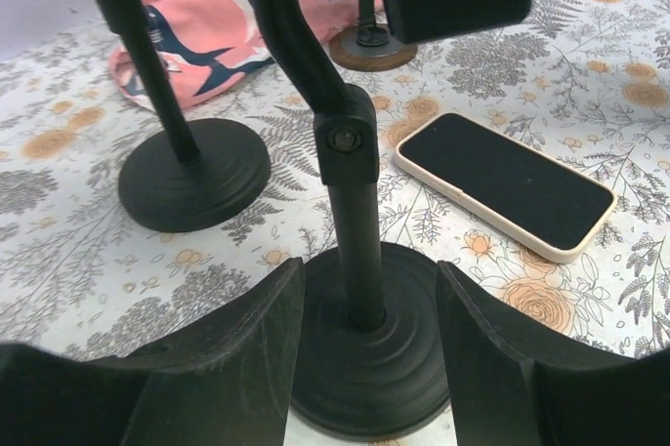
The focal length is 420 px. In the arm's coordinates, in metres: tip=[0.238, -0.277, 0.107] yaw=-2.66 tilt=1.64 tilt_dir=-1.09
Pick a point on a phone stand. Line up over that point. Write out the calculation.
Phone stand: at (368, 382)
Spot straight below the gripper: (378, 365)
Gap right in the picture ≈ -0.004 m
Gap up in the picture ≈ -0.008 m
Picture right, in the arm's axes = (cos(yaw), sin(yaw)) = (cos(-2.66), sin(-2.66)) = (-0.886, -0.463)
Picture up, in the arm's axes = (-sin(yaw), cos(yaw)) = (0.463, -0.886)
Move = gap right × picture right + gap up × picture up = -0.004 × (-0.886, -0.463) + (-0.008) × (0.463, -0.886) = (0.000, 0.009) m
New position = tip + move = (0.238, -0.277) + (0.000, 0.009) = (0.238, -0.268) m
Length of the move = √(0.000² + 0.009²) = 0.009 m
Lined up already (within 0.02 m)? 0.009 < 0.02, so yes
